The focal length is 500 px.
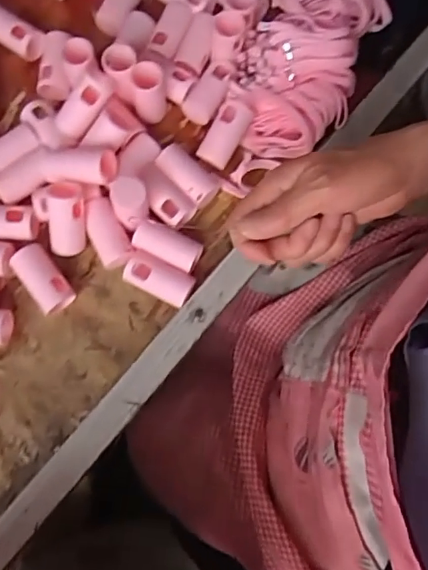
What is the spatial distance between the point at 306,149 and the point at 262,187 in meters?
0.175

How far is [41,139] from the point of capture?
0.476 metres

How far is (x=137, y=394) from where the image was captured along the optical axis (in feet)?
1.428

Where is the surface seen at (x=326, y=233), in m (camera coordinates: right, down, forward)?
(0.076, -0.035, 0.339)

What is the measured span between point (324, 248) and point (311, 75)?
222 mm

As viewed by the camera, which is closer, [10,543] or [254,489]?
[10,543]

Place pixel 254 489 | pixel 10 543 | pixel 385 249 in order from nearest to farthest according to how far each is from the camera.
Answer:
pixel 10 543, pixel 254 489, pixel 385 249

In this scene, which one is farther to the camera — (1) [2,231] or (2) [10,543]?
(1) [2,231]

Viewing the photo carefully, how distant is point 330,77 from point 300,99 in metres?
0.033

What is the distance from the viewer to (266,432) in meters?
0.471

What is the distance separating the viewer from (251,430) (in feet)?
1.550

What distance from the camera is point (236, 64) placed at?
19.61 inches

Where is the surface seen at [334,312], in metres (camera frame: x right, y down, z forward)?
(0.112, 0.026, 0.474)

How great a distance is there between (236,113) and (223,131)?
21mm

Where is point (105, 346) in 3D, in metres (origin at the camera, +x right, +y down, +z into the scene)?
(-0.100, 0.057, 0.465)

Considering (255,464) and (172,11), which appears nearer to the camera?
(255,464)

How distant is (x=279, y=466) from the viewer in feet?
1.492

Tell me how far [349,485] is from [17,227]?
0.350m

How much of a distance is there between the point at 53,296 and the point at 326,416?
0.817 ft

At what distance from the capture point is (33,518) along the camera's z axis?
1.336ft

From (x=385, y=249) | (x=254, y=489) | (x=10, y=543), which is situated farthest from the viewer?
(x=385, y=249)

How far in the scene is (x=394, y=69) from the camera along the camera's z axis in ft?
1.658

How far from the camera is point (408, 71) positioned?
1.667ft
